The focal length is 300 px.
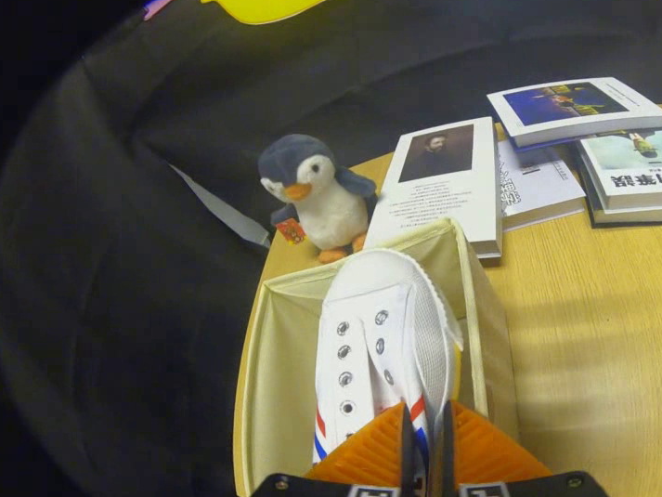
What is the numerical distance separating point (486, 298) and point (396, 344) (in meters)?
0.09

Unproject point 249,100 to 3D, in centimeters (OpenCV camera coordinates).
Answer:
(-23.3, -41.5, 65.7)

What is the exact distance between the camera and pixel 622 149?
0.723 ft

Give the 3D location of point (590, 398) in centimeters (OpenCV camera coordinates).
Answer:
(23.5, 16.2, 17.3)

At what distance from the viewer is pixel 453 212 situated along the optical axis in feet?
1.08

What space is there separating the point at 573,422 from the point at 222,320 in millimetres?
942

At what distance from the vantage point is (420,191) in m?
0.39

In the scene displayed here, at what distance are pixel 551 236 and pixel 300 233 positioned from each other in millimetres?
377

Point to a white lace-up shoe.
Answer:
(377, 332)

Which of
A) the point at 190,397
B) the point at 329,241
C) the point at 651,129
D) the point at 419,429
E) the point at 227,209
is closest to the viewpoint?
the point at 419,429

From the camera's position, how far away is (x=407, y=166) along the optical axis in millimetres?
445

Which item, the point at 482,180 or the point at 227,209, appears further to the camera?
the point at 227,209

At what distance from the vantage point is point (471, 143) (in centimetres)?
39.4

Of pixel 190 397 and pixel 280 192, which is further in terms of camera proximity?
pixel 190 397

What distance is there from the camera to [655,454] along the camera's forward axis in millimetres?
83

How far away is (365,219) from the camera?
1.508 ft

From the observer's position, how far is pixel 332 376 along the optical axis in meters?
0.15

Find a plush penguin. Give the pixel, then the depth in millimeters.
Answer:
(315,192), 411 millimeters

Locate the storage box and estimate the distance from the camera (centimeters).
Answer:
[270, 350], 26.7 centimeters

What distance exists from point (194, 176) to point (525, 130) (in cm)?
91.9
